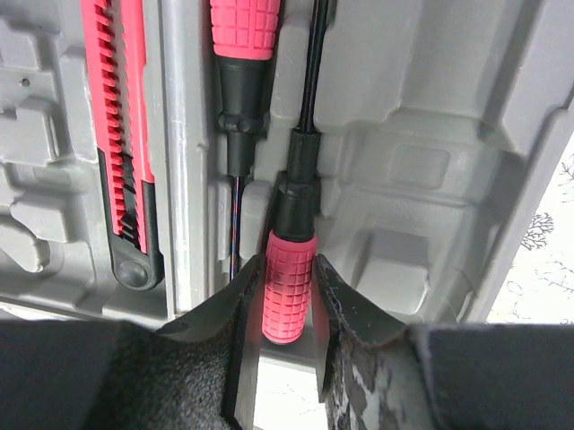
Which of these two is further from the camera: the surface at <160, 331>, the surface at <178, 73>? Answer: surface at <178, 73>
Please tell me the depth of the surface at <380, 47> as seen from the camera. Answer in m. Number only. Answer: 0.108
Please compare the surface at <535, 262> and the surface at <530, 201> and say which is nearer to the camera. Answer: surface at <530, 201>
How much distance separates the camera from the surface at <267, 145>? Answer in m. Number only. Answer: 0.132
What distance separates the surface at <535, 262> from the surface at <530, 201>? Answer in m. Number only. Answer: 0.038
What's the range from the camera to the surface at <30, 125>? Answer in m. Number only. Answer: 0.146
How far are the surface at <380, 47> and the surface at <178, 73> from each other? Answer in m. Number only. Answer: 0.068
